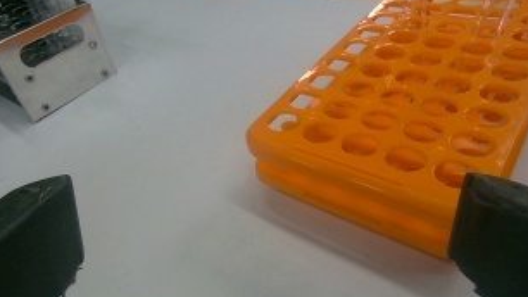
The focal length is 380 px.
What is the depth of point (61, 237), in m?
0.078
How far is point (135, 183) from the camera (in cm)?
27.0
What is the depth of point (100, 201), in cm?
26.4
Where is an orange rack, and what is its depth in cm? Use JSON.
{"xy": [406, 114], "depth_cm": 19.5}
